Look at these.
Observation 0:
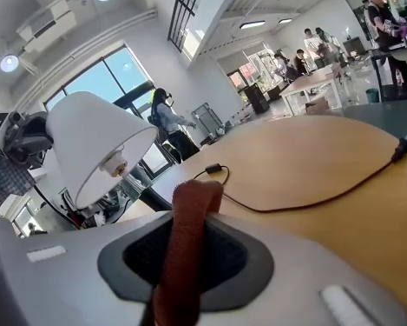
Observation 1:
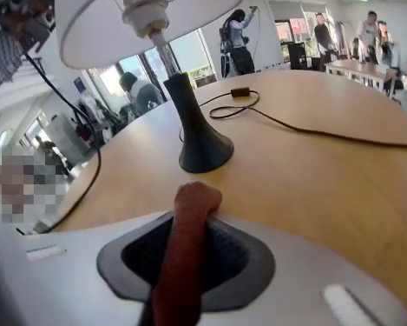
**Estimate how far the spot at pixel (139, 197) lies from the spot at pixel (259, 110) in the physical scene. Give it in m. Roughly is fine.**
Best guess: 0.3 meters.

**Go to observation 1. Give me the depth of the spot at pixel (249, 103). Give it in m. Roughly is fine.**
0.3 meters from the camera.

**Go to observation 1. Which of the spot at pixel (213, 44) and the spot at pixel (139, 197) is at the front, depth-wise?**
Going with the spot at pixel (139, 197).

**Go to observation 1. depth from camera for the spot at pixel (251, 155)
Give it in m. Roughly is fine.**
Somewhere near 0.2 meters.

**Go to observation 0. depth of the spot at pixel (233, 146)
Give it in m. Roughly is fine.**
About 0.6 meters from the camera.

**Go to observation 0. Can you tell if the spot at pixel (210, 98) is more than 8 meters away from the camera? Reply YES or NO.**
NO

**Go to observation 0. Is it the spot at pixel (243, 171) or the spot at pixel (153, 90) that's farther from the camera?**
The spot at pixel (153, 90) sits farther back.

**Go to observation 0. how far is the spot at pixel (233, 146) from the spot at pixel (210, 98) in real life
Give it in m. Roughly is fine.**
roughly 3.8 meters

